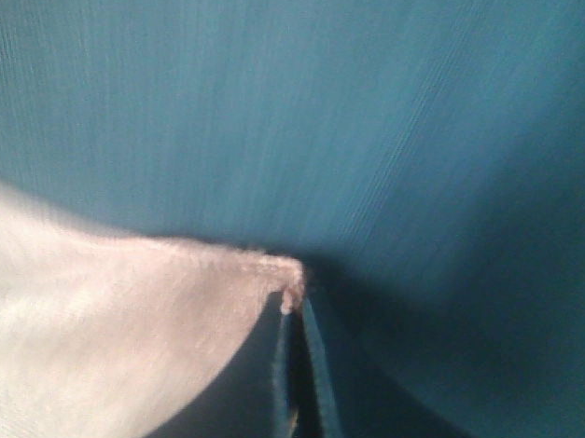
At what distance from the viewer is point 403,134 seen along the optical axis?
0.395 feet

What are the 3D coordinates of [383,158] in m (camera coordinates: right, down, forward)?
(0.024, -0.016, 0.122)

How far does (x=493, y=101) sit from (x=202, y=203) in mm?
80

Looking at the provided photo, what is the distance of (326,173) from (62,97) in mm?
71

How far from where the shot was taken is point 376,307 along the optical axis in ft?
0.426

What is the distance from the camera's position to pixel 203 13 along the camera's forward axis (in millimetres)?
113

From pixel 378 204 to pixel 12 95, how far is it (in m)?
0.099

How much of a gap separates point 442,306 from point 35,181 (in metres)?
0.116

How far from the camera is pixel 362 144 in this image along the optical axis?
121 mm

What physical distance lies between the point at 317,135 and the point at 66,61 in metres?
0.067

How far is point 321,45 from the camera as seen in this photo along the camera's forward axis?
0.376 feet

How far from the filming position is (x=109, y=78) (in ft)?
0.393

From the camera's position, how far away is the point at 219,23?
0.114m

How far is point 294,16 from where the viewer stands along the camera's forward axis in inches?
4.44

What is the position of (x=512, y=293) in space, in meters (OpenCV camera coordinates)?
(0.058, 0.020, 0.126)

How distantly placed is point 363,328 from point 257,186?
0.049 m

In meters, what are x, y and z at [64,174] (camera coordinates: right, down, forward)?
(-0.062, -0.012, 0.128)

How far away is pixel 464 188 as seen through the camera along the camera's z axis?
122 mm
